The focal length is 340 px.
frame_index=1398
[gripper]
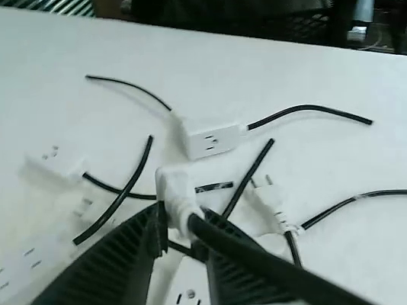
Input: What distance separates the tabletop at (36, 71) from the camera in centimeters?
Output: 38.7 cm
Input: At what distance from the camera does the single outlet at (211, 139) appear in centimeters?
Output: 28.4 cm
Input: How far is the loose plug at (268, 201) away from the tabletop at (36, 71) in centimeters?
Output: 29.9 cm
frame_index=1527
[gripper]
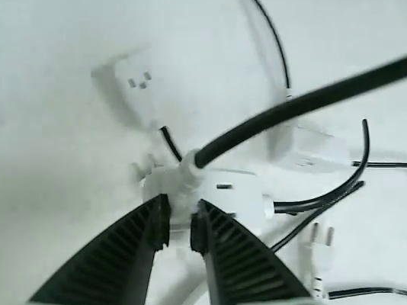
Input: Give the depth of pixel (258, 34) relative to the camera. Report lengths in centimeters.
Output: 28.0 cm
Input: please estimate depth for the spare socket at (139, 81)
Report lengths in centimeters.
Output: 23.3 cm
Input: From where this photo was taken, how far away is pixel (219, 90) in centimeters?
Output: 26.5 cm
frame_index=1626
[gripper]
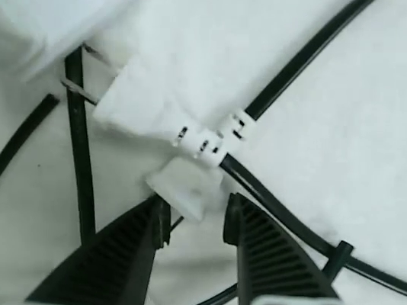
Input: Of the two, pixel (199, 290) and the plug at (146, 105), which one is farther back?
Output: Pixel (199, 290)
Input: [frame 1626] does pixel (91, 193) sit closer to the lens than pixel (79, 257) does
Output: No
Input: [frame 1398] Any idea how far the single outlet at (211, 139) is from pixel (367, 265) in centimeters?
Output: 14.4 cm
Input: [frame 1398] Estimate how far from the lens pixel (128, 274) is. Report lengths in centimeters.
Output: 9.2 cm
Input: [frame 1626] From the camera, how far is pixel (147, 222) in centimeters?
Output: 11.2 cm
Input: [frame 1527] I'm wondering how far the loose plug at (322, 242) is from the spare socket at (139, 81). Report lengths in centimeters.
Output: 17.8 cm
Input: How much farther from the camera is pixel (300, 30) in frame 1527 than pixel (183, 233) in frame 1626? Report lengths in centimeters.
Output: 15.9 cm
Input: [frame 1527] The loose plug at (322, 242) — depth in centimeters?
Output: 25.9 cm
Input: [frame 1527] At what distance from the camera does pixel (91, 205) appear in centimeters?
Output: 23.1 cm
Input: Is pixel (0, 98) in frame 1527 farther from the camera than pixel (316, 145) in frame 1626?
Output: Yes
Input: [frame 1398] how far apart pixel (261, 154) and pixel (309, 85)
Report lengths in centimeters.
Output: 11.4 cm
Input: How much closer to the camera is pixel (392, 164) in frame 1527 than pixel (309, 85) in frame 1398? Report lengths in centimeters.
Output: 8.3 cm
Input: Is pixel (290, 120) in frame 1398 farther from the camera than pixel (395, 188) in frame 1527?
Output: Yes
